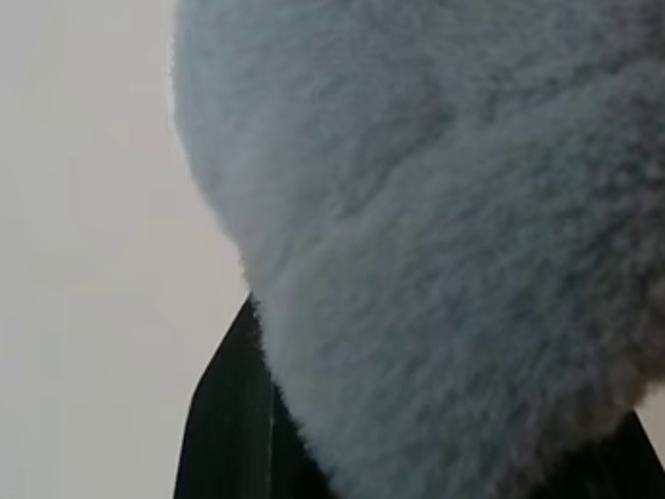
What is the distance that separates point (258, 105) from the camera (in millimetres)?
64

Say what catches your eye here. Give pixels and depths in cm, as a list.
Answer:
- fluffy pendant [511,169]: 5.7 cm

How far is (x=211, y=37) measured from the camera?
0.068 m

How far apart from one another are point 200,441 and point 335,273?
0.063ft

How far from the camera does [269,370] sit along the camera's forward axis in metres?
0.067

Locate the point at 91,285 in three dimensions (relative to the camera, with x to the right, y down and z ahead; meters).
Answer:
(-0.149, 0.022, 0.472)

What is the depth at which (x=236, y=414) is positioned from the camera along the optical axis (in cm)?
6.6

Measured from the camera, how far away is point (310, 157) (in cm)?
6.1

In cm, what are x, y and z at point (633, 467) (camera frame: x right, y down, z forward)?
(2.5, 1.8, 6.5)

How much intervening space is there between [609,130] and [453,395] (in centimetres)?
2.3

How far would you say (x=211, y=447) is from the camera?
0.064 m

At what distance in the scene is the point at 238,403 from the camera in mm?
67

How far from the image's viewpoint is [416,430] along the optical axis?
0.058 m
